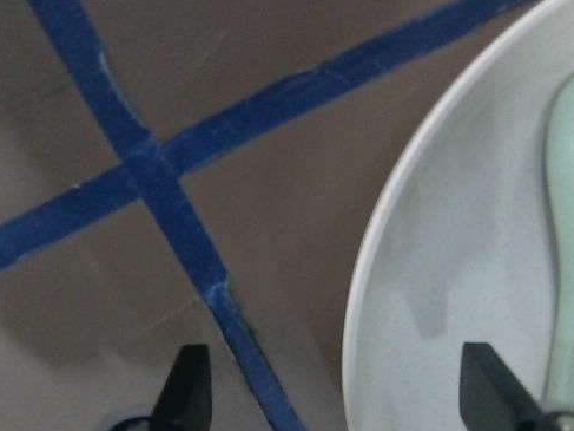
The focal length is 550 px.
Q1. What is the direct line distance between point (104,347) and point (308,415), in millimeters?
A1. 65

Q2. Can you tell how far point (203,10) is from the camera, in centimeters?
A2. 13.3

